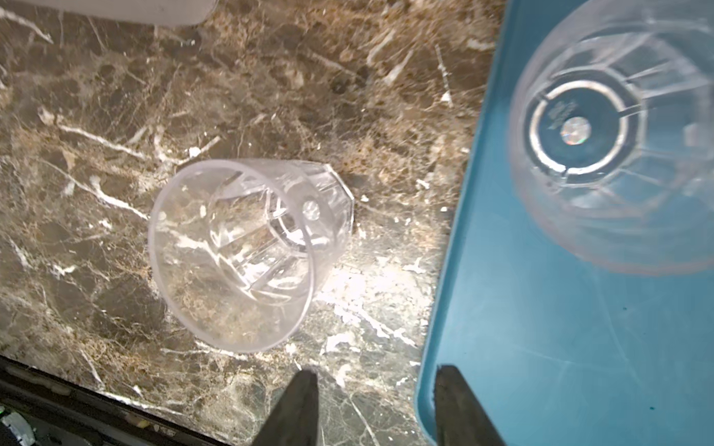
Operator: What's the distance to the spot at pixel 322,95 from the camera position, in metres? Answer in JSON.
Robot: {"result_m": 0.219}
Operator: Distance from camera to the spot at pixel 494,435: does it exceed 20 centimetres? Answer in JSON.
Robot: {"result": false}
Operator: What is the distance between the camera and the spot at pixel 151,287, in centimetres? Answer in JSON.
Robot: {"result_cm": 30.1}
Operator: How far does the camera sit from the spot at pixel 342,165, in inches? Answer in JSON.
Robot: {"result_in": 8.9}
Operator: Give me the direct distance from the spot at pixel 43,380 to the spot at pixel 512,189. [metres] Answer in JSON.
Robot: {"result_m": 0.459}
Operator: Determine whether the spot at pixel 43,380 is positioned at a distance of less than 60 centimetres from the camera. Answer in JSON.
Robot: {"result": true}
